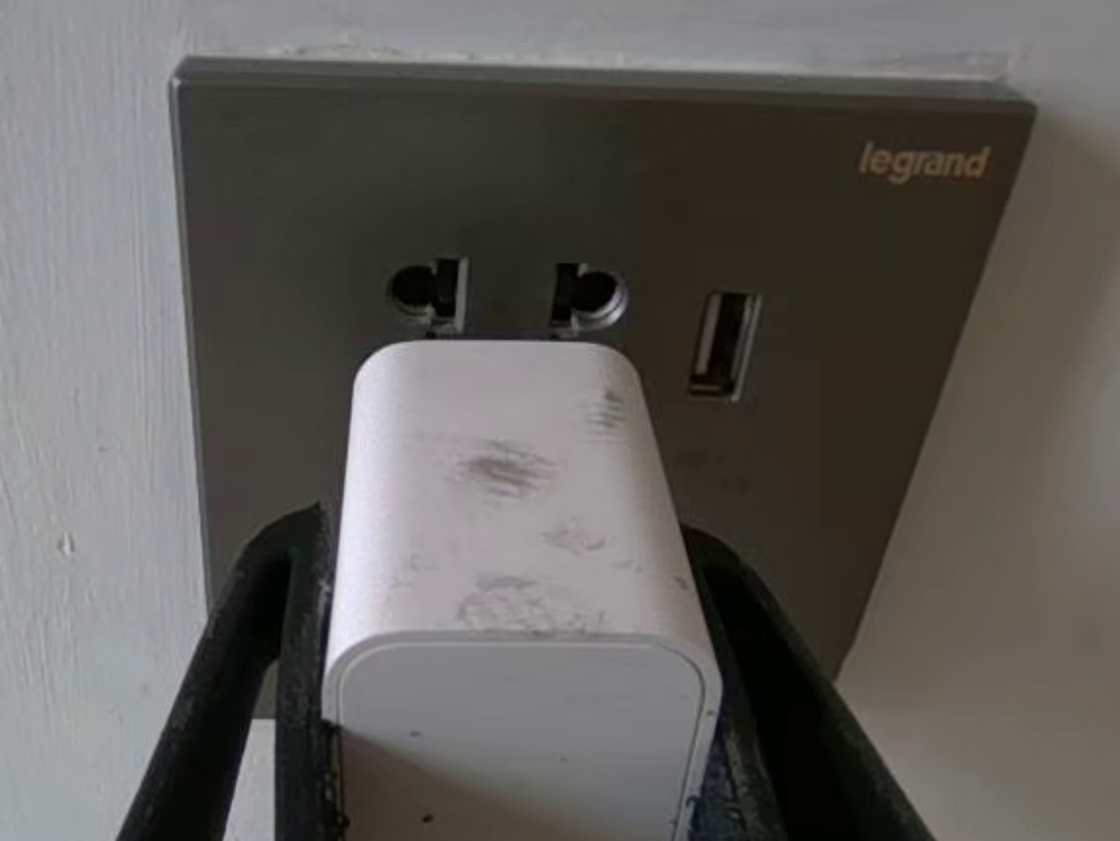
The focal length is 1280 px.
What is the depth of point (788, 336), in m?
0.140
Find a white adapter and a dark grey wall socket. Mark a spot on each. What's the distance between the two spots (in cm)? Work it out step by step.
White adapter: at (523, 674), depth ≈ 9.6 cm
Dark grey wall socket: at (733, 226), depth ≈ 13.2 cm
Difference in the image plane ≈ 5.1 cm
Depth difference = 13.2 - 9.6 = 3.6 cm
Total distance = √(difference in the image plane² + depth difference²) = √(5.1² + 3.6²) = 6.2 cm
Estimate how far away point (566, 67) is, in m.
0.128
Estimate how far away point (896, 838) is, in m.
0.088
